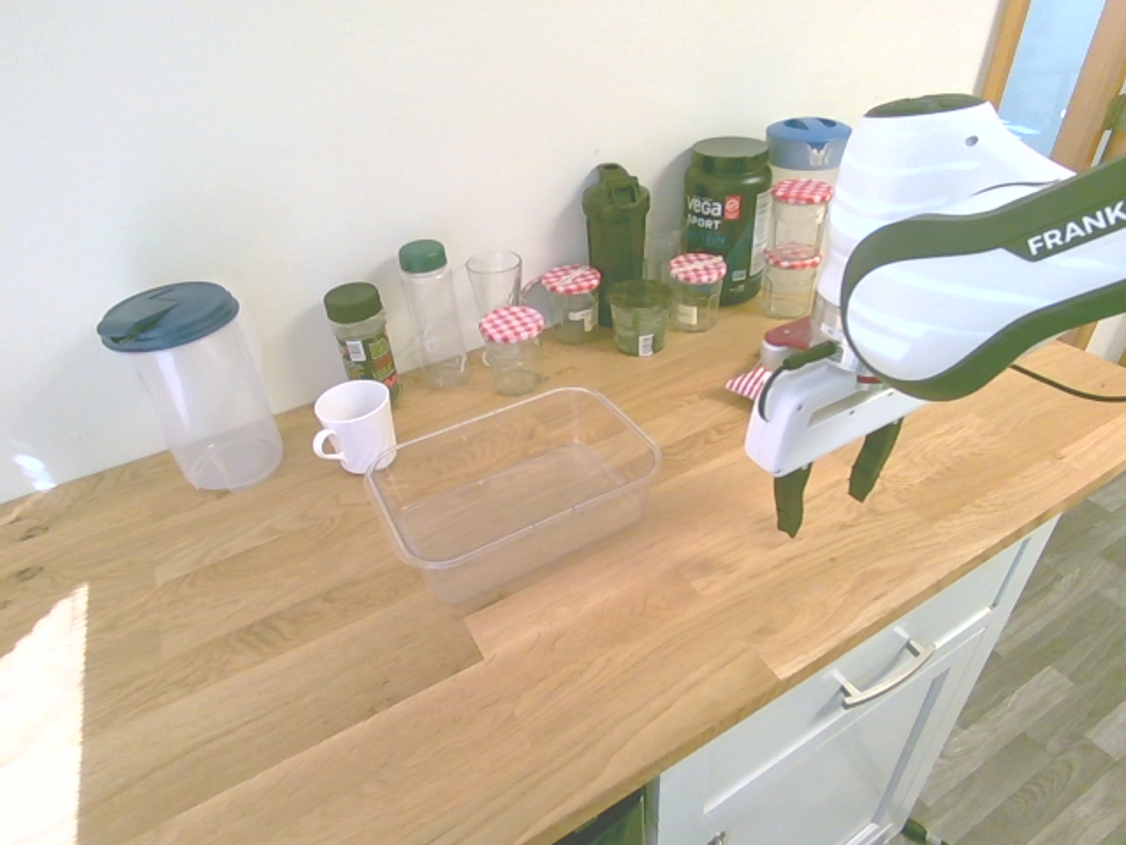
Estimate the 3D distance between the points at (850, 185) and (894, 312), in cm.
13.4
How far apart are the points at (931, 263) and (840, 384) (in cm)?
17.7
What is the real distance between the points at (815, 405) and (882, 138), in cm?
18.2
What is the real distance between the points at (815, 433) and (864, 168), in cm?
19.0
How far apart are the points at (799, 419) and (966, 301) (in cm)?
18.4
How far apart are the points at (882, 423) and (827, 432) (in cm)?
6.7
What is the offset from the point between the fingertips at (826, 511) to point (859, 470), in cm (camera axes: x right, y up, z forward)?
3.1, 3.7, 0.2
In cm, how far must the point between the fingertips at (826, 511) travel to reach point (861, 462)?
5.4
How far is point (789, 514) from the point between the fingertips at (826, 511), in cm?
5.7
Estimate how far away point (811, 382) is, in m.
0.499
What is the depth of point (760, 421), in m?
0.515
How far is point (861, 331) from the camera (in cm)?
37.9
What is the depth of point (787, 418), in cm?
49.8
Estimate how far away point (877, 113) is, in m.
0.430
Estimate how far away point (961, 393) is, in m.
0.364
